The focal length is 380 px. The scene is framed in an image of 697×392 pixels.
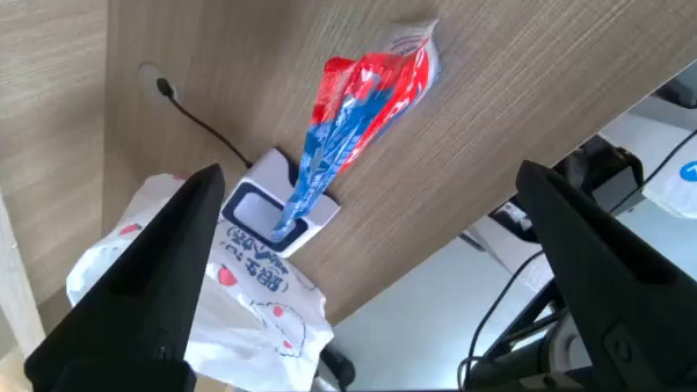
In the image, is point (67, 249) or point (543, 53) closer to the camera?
point (543, 53)

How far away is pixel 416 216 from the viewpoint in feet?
1.351

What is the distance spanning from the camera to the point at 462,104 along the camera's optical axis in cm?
32.6

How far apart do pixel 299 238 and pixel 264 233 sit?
47 millimetres

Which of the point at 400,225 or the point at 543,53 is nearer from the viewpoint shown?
the point at 543,53

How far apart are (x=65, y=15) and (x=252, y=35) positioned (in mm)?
189

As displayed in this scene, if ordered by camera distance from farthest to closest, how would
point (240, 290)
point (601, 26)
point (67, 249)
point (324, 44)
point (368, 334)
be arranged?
point (368, 334) → point (67, 249) → point (240, 290) → point (324, 44) → point (601, 26)

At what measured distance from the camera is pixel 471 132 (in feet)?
1.104

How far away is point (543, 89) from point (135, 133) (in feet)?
1.752

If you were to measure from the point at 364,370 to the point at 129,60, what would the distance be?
6.896ft

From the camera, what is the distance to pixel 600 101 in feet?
0.932

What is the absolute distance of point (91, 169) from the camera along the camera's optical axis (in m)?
0.589

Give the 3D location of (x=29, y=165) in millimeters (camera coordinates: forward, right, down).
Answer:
(468, -408, -39)

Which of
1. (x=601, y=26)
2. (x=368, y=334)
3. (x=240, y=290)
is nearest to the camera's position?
(x=601, y=26)

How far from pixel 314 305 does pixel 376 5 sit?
399 mm

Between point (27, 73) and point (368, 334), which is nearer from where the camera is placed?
point (27, 73)

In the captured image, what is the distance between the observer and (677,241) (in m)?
1.185

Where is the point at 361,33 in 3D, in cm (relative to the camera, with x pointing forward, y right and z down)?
(32.8, 1.1, -14.2)

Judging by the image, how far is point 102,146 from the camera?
1.886ft

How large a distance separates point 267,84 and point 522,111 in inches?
9.89

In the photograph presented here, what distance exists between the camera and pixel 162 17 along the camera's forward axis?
411 mm

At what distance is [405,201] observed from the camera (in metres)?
0.408

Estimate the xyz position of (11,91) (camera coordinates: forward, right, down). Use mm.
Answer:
(376, -347, -108)
